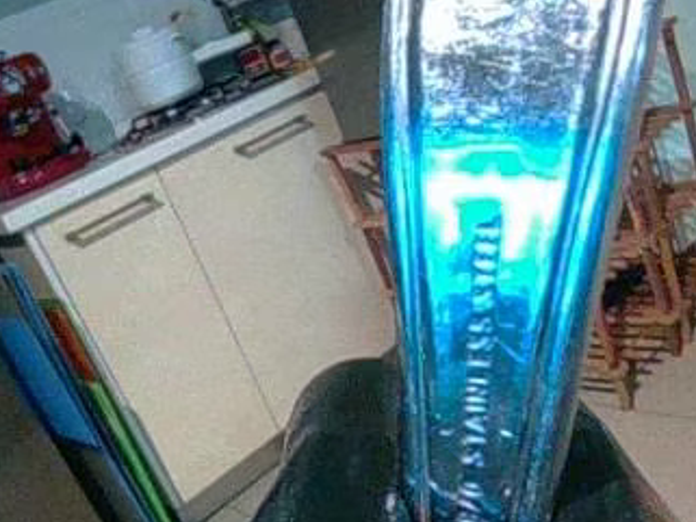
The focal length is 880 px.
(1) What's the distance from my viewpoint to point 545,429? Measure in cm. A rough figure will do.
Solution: about 7 cm
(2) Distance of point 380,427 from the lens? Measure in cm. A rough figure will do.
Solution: about 8 cm
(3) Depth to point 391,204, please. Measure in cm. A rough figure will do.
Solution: about 7 cm
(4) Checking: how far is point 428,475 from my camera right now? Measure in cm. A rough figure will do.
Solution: about 7 cm
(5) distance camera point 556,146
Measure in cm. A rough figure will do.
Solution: about 7 cm
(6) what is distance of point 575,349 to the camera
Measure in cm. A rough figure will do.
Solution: about 7 cm
